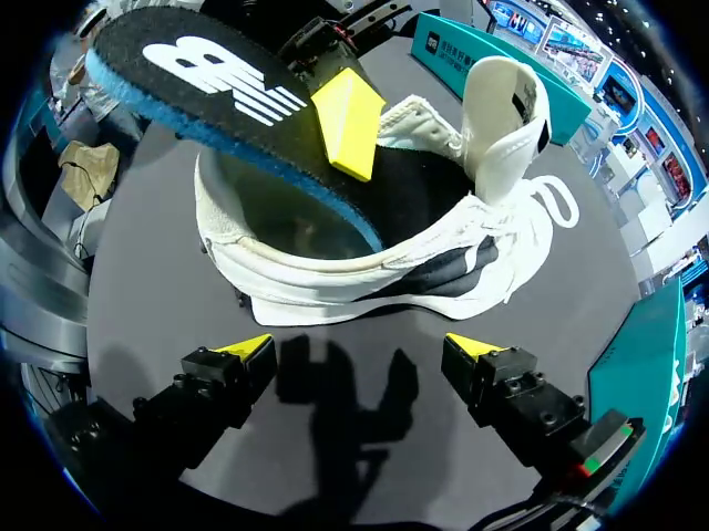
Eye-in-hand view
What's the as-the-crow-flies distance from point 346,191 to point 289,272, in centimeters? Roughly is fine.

Roughly 5 centimeters.

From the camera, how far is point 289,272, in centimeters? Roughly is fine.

I'd estimate 10 centimeters.

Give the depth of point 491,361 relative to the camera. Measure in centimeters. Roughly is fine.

About 6 centimeters.

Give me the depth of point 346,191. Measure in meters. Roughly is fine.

I'd say 0.08 meters.

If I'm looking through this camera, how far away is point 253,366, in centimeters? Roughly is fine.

Roughly 8 centimeters from the viewpoint.

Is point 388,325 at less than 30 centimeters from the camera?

yes

